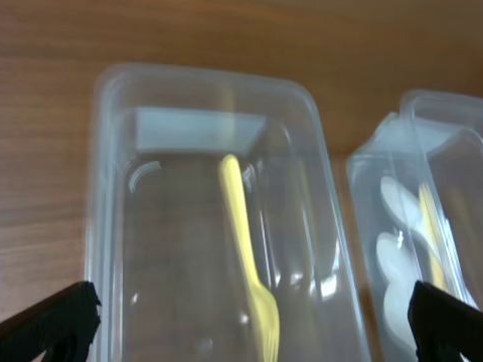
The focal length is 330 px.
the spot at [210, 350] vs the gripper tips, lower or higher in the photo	lower
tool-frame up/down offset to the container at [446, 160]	7 cm down
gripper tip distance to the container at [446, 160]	37 cm
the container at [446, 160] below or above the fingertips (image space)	above
